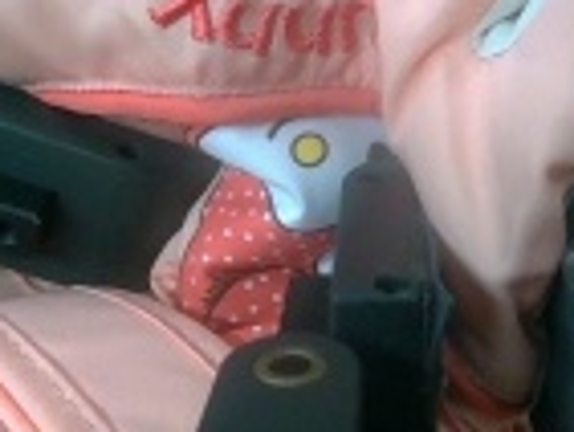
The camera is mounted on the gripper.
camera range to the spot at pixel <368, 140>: 10 centimetres
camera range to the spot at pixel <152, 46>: 10 centimetres
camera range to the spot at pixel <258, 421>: 6 centimetres
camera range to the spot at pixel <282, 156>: 10 centimetres
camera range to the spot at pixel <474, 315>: 9 centimetres
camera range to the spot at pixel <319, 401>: 6 centimetres
